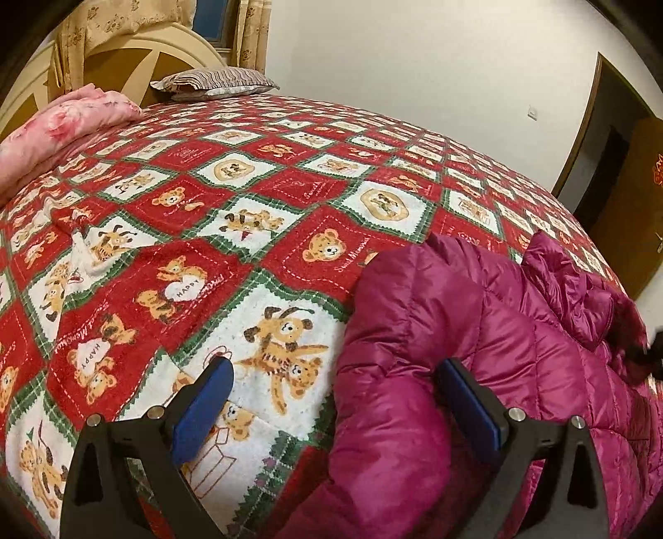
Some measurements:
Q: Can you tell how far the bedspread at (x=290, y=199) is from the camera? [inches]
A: about 8.9 in
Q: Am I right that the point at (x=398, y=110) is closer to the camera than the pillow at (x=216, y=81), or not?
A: no
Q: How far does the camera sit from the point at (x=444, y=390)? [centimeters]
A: about 9.4 cm
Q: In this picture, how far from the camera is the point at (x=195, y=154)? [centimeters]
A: about 27.7 cm
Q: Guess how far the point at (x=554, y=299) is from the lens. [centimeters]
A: about 15.2 cm
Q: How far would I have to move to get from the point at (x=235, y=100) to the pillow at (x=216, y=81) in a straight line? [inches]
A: about 7.2 in
